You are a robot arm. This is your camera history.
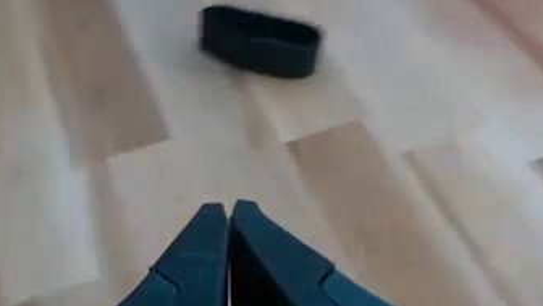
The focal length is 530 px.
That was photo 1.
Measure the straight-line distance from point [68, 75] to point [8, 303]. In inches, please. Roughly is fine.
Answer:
4 in
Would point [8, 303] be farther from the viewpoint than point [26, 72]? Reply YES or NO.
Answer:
NO
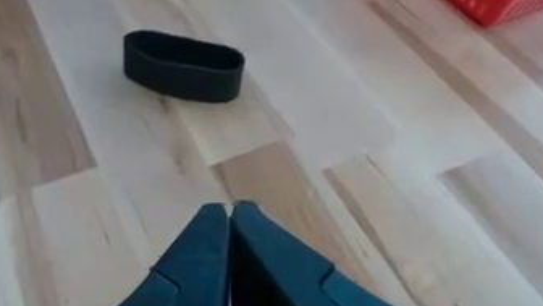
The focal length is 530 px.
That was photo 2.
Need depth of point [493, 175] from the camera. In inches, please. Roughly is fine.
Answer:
10 in
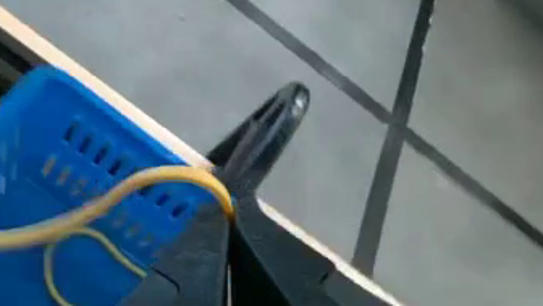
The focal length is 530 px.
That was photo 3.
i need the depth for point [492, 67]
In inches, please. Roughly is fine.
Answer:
100 in
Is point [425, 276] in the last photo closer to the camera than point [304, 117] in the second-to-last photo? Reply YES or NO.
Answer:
NO
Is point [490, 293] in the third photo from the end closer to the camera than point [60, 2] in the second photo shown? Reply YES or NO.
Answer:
YES
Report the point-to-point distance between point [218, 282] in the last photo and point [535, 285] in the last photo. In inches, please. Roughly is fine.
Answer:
83 in
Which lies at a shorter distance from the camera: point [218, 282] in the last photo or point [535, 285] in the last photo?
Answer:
Point [218, 282] in the last photo
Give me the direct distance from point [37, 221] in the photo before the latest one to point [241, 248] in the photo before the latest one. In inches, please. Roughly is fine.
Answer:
6 in
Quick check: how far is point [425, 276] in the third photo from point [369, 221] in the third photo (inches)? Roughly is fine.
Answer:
9 in
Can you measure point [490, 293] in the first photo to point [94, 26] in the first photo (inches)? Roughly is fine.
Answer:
8 in
